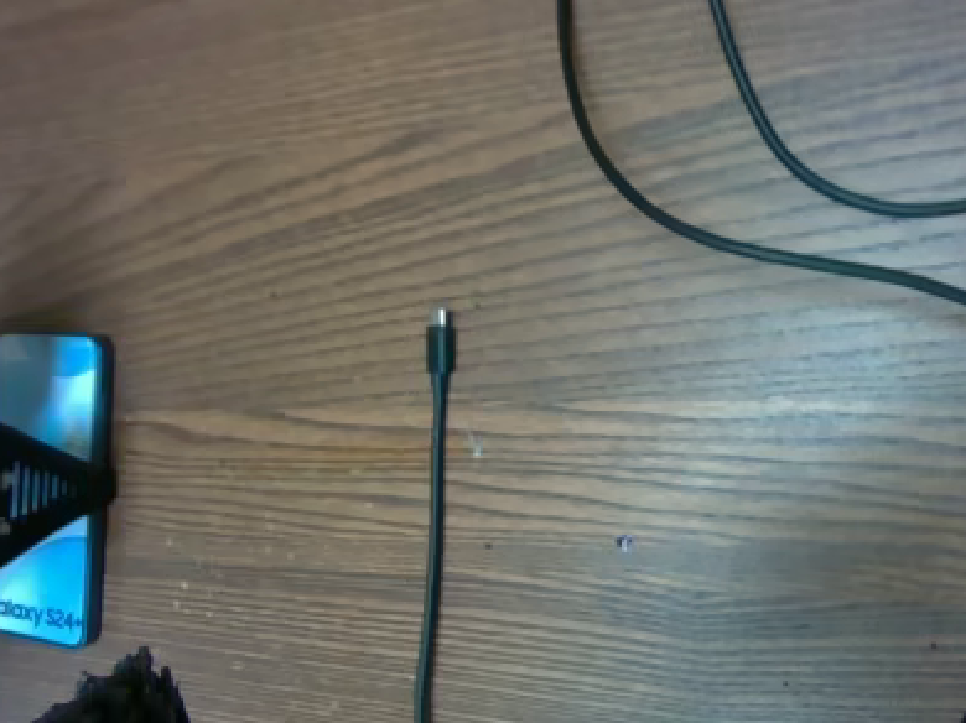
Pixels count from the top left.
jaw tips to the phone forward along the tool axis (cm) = 30.1
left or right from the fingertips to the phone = left
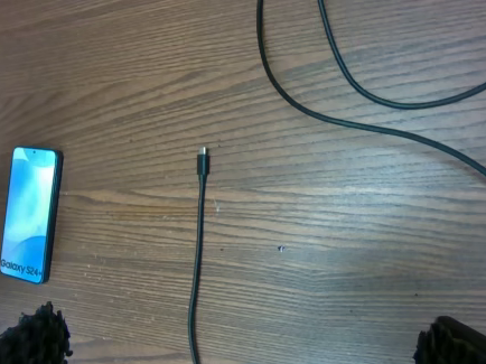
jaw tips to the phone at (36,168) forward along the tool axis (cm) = 32.7
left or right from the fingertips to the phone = left
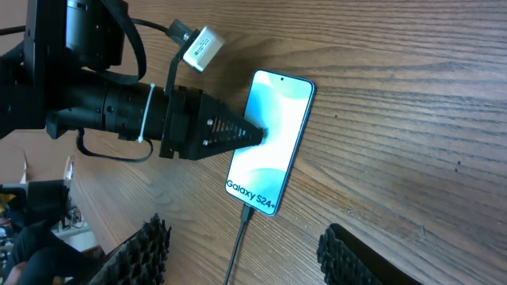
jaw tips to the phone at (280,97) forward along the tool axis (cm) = 21.2
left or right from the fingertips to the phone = right
